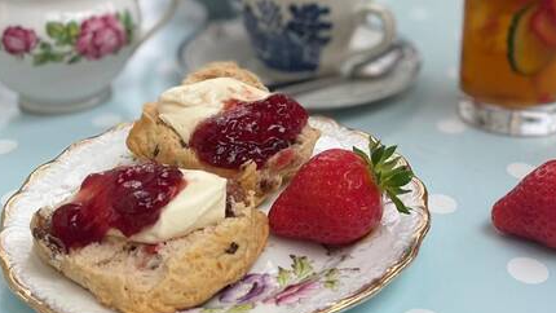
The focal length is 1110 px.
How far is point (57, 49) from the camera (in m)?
0.586
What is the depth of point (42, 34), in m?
0.585
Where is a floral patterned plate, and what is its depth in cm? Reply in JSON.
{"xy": [235, 308], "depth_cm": 43.0}
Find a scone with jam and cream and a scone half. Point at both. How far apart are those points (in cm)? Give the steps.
Scone with jam and cream: at (153, 237), depth ≈ 44.2 cm
Scone half: at (160, 263), depth ≈ 43.4 cm
Offset in the image plane ≈ 1.0 cm
Depth offset = 44.2 - 43.4 = 0.8 cm
Total distance = sqrt(offset in the image plane^2 + depth offset^2) = sqrt(1.0^2 + 0.8^2) = 1.3 cm
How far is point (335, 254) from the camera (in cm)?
46.2
